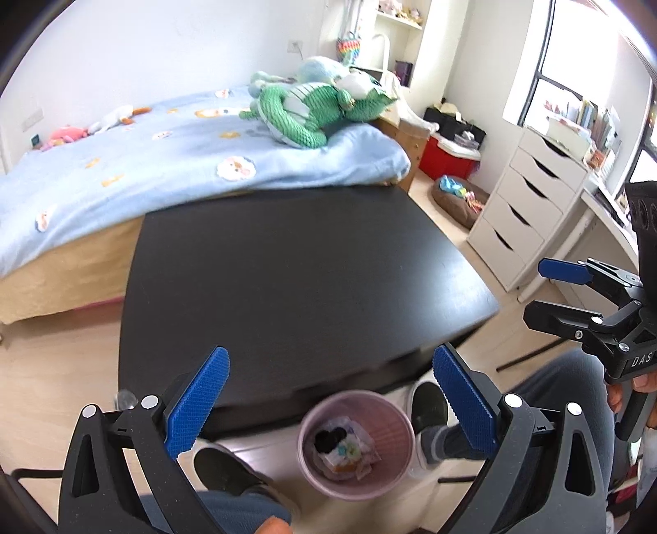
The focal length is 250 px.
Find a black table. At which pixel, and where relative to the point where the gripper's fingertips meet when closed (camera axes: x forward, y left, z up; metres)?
(304, 279), offset (0.222, 0.038, 0.033)

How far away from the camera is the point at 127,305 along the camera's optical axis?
10.73 inches

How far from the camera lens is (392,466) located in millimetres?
381

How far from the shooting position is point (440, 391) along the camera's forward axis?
601mm

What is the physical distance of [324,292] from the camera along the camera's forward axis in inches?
13.56

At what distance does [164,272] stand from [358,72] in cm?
69.6

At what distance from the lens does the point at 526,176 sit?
0.741 m

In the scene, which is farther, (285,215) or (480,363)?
(480,363)

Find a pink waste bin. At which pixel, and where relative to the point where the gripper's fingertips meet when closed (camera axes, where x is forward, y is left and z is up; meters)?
[396, 460], offset (0.251, -0.126, -0.315)

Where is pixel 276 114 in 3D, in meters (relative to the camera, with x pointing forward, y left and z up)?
(0.475, 0.124, 0.369)

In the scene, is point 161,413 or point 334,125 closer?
point 161,413

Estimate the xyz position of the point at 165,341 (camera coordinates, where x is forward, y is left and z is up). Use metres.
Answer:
(0.257, 0.205, -0.077)

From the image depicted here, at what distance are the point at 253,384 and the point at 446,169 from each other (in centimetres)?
169.0

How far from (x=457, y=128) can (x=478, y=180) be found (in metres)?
0.439

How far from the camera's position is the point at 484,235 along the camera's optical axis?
1.043 metres

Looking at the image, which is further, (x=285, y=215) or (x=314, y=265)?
(x=285, y=215)

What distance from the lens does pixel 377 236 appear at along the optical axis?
441 mm

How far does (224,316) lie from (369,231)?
0.286m

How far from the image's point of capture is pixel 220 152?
1.696ft
